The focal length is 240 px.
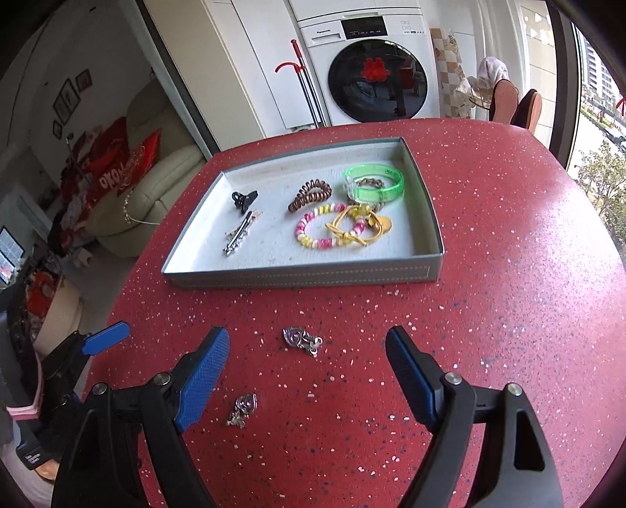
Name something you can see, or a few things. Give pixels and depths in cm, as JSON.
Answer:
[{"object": "silver hair clip", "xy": [240, 235], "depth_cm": 28.7}, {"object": "grey tray", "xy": [301, 274], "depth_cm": 20.2}, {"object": "red table", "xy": [509, 274], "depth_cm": 16.3}]

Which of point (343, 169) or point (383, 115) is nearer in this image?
point (343, 169)

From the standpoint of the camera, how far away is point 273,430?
0.15 metres

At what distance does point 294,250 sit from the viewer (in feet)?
0.82

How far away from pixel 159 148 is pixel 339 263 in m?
1.59

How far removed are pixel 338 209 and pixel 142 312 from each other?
0.30 meters

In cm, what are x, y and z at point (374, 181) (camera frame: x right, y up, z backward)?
(8.3, 10.4, -27.1)

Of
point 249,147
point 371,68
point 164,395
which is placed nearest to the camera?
point 164,395

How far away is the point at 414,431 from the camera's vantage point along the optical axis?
124mm

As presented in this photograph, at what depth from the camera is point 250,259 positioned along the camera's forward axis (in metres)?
0.26

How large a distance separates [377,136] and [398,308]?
32.7 cm

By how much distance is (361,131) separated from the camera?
39.9 centimetres

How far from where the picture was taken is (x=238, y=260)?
0.27 meters

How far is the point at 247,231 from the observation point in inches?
11.50

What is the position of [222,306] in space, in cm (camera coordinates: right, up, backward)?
(-8.9, -4.2, -24.0)

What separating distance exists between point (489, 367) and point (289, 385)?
0.16 meters

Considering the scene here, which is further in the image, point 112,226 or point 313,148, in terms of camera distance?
point 112,226

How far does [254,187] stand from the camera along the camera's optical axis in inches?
14.23
